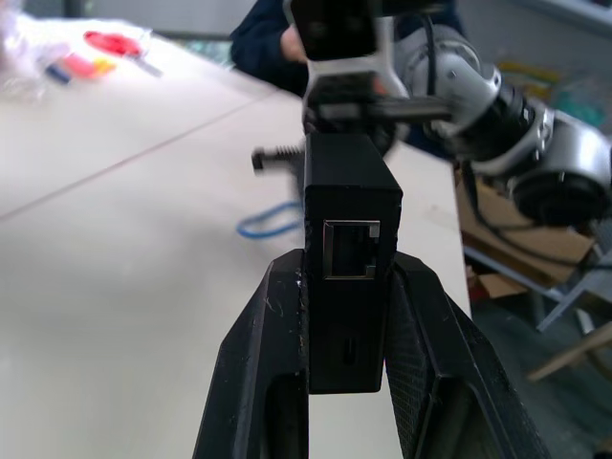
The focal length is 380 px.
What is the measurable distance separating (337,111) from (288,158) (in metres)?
0.039

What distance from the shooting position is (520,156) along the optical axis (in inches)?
10.70

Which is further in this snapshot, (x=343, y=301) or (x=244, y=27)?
(x=244, y=27)

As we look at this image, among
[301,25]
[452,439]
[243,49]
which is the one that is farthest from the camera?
[243,49]

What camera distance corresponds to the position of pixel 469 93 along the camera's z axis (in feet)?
0.837

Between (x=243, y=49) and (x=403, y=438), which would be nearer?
(x=403, y=438)

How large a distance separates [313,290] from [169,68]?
64.5 cm

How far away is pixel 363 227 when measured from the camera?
0.081 metres

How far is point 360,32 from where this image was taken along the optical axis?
0.174 meters

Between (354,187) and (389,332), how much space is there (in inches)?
1.32

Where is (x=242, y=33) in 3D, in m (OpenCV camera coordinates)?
(-0.141, -0.417, 0.782)

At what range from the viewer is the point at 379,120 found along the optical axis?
0.624ft

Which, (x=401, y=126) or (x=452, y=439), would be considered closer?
(x=452, y=439)

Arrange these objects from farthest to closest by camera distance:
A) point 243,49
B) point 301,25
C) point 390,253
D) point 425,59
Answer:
point 243,49 > point 425,59 > point 301,25 > point 390,253

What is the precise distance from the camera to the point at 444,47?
0.820ft

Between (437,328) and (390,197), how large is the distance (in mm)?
28

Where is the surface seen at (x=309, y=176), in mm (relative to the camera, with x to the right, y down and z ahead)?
(0, -12, 83)

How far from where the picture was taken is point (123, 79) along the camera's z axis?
517mm

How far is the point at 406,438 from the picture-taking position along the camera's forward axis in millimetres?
70

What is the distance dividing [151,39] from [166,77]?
18.9cm

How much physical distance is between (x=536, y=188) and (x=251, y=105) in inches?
18.16

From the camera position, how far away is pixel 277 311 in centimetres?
6.8

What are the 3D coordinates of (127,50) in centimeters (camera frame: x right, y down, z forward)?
(-28.7, -28.8, 58.6)
